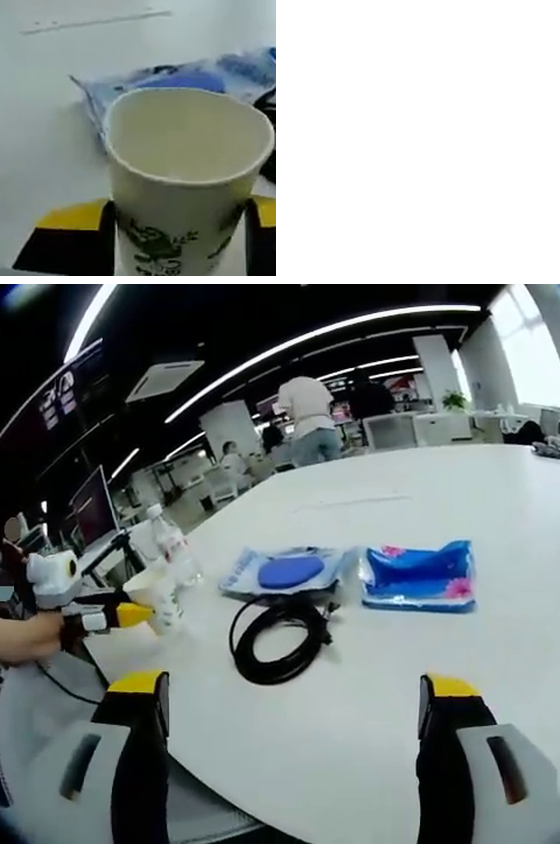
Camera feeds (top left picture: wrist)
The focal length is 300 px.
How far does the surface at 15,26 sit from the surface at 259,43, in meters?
I'd say 0.433 m.
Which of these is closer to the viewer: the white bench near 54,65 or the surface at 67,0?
It looks like the white bench near 54,65 is nearer.
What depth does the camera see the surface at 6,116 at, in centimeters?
Roughly 29.2 cm from the viewpoint.
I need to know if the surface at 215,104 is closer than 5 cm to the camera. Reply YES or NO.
NO
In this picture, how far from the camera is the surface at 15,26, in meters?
Roughly 0.487 m from the viewpoint.
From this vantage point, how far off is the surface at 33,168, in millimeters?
242 mm from the camera.
